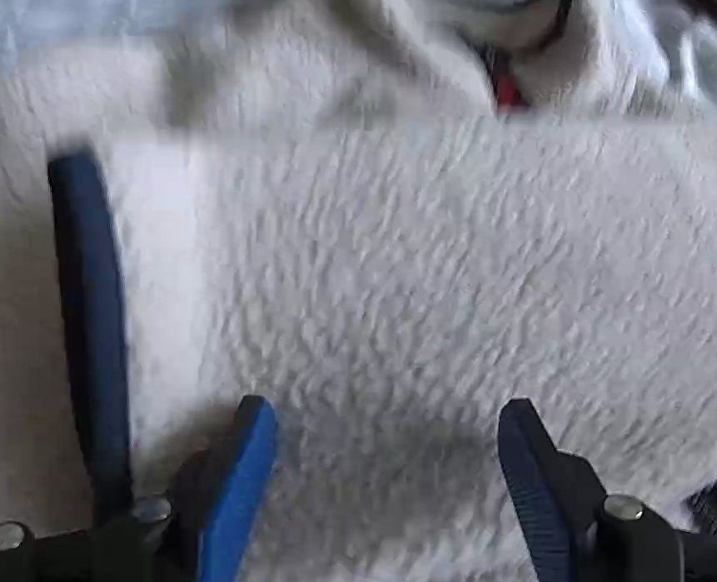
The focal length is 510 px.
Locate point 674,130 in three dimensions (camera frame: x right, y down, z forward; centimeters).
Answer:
(17.3, -8.9, 23.4)

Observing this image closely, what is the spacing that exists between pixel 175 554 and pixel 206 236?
96 millimetres

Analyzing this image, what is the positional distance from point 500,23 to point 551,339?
0.228 metres

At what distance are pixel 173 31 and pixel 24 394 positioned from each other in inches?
7.62

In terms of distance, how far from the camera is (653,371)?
0.150 metres

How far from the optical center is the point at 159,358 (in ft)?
0.387

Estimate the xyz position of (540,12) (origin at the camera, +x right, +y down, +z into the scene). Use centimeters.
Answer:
(11.1, -17.3, 27.0)

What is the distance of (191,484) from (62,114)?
0.502 ft

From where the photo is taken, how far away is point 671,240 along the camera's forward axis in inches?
7.25

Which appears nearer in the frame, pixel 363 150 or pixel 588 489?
pixel 588 489

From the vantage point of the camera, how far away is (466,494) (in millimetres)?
118

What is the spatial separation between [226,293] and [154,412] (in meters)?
0.041

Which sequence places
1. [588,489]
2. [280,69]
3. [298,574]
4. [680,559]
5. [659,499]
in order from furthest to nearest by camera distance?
[280,69]
[659,499]
[298,574]
[588,489]
[680,559]

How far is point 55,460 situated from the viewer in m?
0.109

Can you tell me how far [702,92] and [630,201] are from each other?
32.5cm

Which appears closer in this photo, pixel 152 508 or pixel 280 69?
pixel 152 508

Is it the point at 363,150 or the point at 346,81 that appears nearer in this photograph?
the point at 363,150

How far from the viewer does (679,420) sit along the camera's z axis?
14.2cm

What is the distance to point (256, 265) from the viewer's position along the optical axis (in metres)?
0.145

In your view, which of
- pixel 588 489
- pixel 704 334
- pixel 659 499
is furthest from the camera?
pixel 704 334

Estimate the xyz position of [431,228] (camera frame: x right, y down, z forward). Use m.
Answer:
(0.023, -0.020, 0.161)

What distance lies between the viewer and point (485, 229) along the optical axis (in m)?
0.165

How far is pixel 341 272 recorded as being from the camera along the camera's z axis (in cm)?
14.7
